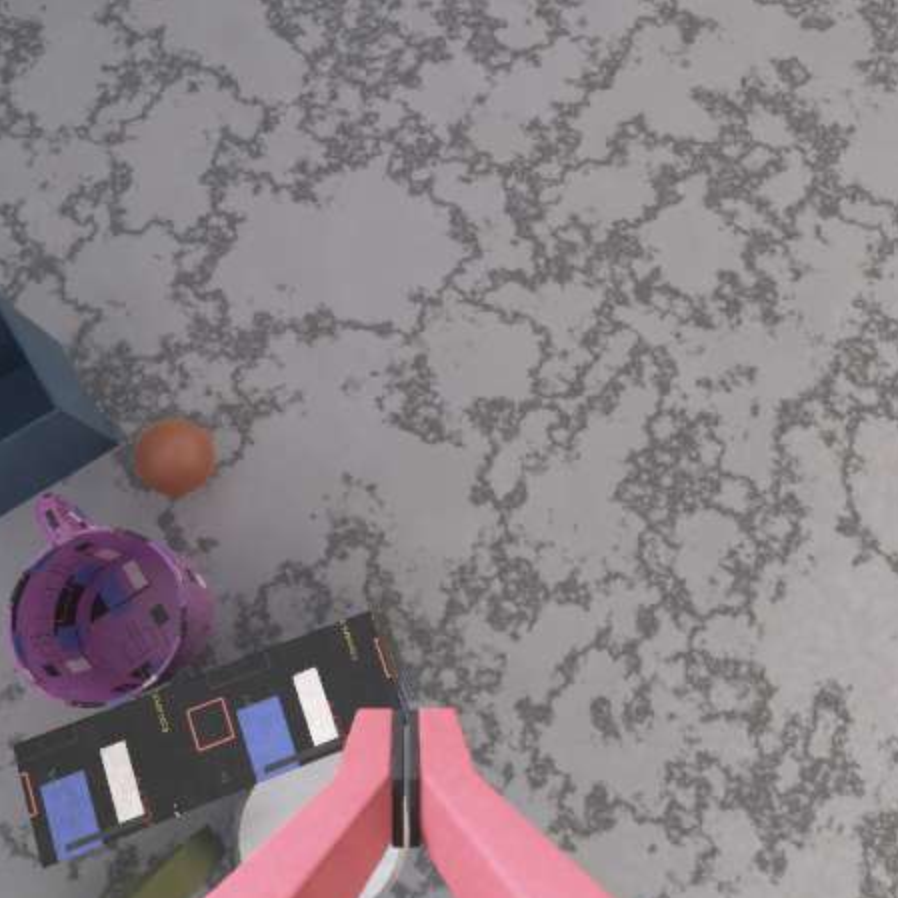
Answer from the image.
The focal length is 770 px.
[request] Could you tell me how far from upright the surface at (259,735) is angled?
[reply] Around 90°.
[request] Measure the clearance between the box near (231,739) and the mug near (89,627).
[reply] Around 0.4 centimetres.
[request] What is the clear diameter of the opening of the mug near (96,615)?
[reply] Around 7.6 centimetres.
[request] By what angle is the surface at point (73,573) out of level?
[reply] Around 85°.
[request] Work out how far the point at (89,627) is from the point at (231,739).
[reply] Around 21.5 centimetres.
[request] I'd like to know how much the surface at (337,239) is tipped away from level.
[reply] Around 0°.
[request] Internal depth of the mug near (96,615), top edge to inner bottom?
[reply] Around 7.4 centimetres.
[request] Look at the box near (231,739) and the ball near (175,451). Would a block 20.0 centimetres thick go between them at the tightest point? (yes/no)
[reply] No.
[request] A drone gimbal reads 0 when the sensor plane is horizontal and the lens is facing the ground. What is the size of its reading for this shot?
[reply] Around 13°.
